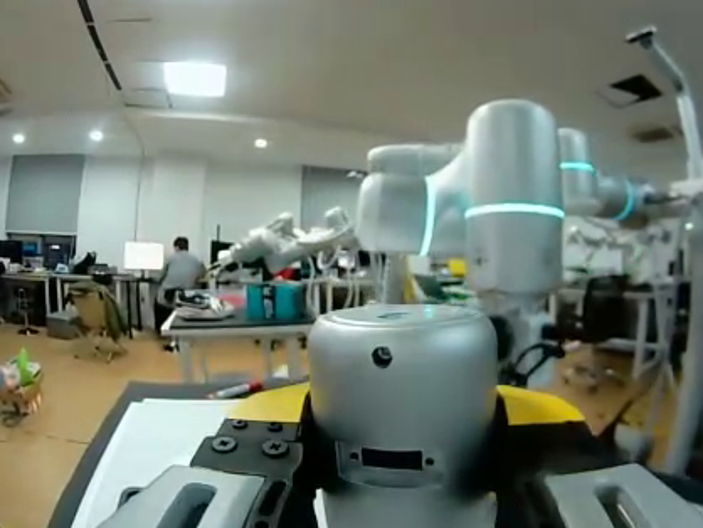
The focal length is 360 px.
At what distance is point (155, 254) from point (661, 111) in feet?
20.518

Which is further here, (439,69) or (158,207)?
(158,207)

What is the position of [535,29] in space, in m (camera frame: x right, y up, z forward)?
(1.218, 1.633, 1.830)

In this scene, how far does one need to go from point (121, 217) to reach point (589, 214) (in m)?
5.287

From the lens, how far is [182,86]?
2835 millimetres

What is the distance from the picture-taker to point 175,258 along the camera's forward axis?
3559mm

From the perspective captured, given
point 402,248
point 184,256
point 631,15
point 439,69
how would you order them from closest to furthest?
point 402,248 → point 631,15 → point 439,69 → point 184,256

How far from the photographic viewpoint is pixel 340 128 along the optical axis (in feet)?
13.407

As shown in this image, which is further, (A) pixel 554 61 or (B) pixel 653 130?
(B) pixel 653 130

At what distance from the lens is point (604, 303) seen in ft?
7.416

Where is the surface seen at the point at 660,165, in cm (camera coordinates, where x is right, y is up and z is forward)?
(386.8, 120.6, 313.4)

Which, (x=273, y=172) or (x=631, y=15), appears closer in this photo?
(x=631, y=15)

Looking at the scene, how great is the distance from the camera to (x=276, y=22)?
2059 millimetres

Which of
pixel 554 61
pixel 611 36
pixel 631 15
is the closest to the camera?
pixel 631 15

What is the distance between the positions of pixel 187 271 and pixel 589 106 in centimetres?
456.5

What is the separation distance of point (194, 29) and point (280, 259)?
1898mm

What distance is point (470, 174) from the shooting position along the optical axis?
32.5cm

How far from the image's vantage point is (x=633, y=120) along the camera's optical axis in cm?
280.9

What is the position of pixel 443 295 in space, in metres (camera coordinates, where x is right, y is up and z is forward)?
(0.671, -0.236, 2.569)

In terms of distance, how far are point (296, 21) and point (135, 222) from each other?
3.683 m

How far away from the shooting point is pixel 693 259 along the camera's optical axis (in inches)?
24.86

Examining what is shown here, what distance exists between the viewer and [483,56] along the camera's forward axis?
231.2 centimetres

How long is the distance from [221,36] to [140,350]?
125.92 inches
